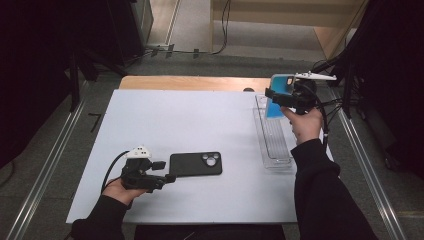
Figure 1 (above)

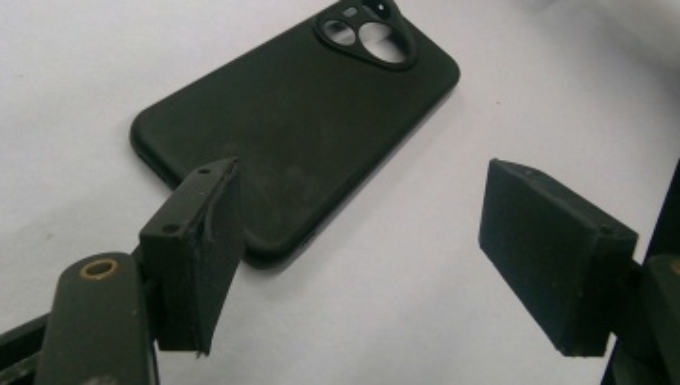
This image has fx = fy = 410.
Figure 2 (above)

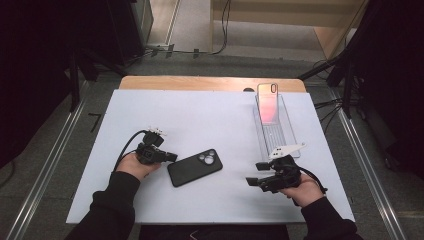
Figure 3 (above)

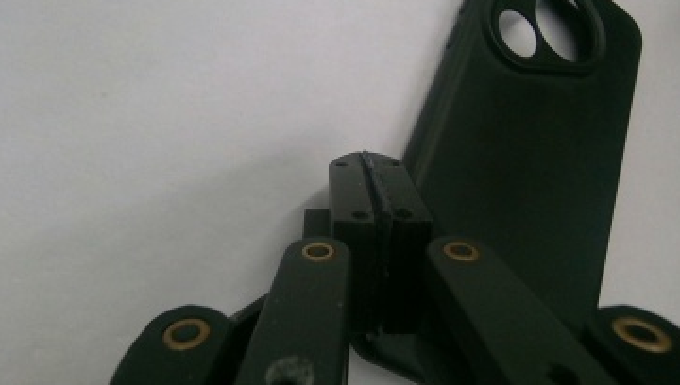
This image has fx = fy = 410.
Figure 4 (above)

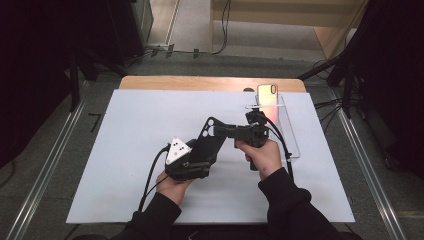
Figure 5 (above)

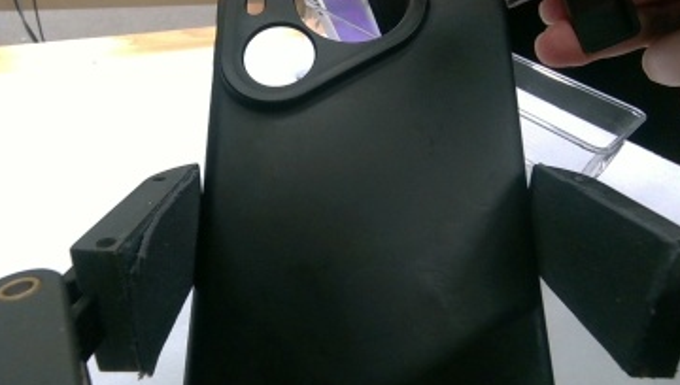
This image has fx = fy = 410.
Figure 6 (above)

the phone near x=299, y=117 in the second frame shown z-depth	173 mm
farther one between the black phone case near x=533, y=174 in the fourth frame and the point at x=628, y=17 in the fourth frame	The point at x=628, y=17 in the fourth frame
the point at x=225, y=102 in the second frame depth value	164 mm
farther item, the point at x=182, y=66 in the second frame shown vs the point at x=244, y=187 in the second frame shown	The point at x=182, y=66 in the second frame shown
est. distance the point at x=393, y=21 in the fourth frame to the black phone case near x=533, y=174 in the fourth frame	68 mm
